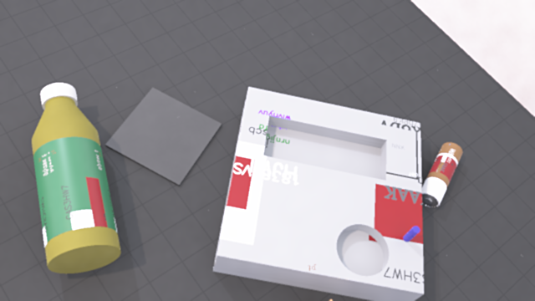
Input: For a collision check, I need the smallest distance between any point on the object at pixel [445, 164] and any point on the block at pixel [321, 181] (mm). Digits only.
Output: 10
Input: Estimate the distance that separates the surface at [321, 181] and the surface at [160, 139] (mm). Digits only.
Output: 157
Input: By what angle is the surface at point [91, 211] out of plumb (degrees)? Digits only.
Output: 65
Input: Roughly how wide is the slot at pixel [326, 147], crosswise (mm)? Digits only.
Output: 44
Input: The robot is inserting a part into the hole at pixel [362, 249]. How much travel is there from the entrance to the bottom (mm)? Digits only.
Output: 13
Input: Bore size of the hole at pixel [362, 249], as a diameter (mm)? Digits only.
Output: 46
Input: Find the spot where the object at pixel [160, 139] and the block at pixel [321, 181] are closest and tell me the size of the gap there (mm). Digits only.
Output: 18
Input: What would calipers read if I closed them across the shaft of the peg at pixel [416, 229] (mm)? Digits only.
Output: 6
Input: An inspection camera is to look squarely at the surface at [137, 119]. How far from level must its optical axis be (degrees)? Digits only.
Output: 90
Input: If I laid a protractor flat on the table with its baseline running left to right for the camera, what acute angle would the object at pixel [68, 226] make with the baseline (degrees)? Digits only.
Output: 72
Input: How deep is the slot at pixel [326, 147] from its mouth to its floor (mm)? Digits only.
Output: 16
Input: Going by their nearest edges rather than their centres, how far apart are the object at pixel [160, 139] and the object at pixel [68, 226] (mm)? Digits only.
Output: 13
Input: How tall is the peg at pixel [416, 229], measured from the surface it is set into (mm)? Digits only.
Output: 21
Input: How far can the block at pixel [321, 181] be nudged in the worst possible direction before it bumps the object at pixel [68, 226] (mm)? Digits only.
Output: 75
